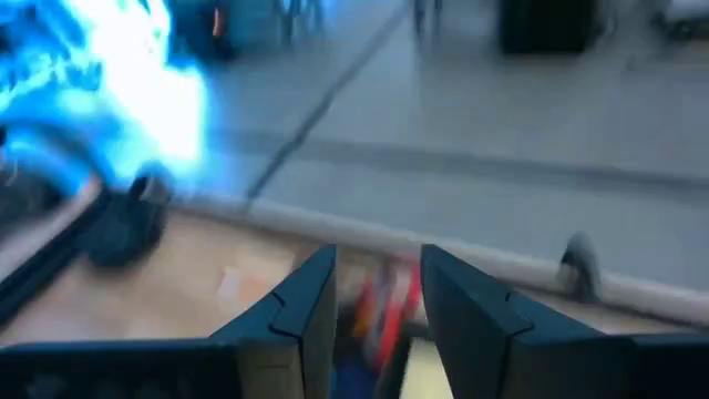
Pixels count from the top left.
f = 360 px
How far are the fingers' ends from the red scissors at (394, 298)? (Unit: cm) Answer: 32.6
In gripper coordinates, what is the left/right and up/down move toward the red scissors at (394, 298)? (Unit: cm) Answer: right: 3.7 and down: 20.1
